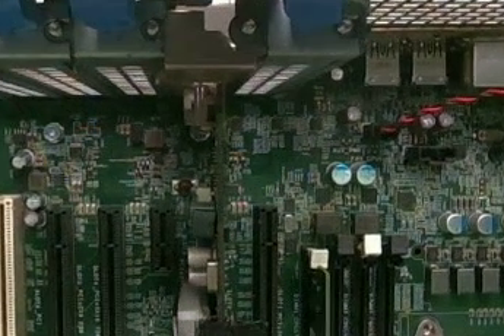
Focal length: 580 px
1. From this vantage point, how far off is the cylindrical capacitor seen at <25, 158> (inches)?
around 8.9 inches
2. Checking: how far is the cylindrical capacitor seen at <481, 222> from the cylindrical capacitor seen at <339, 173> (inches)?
around 2.3 inches
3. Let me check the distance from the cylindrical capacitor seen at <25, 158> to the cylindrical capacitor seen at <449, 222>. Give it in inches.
around 6.6 inches
